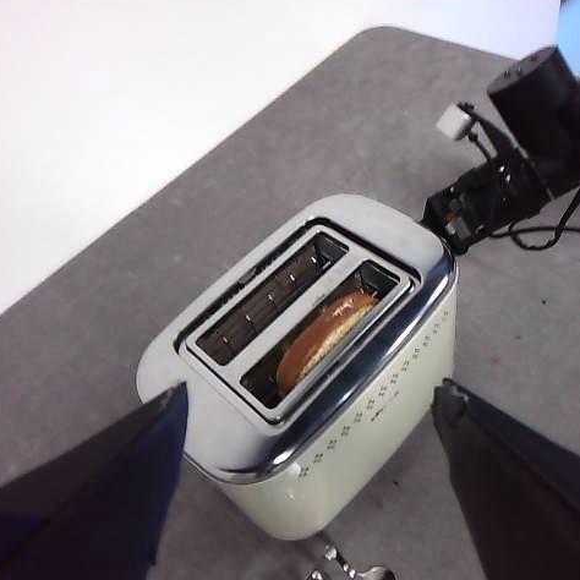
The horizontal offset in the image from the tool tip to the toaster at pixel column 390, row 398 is 59 mm to the right.
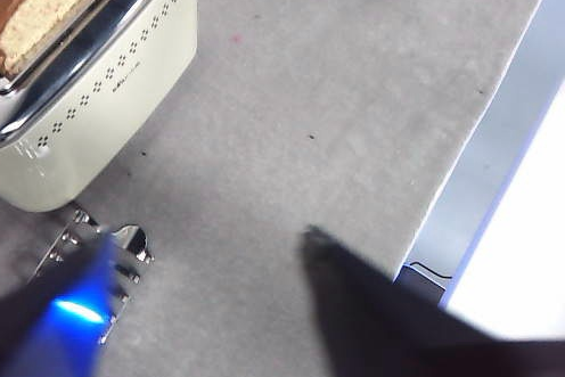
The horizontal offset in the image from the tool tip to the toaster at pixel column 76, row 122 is 95 mm to the left.
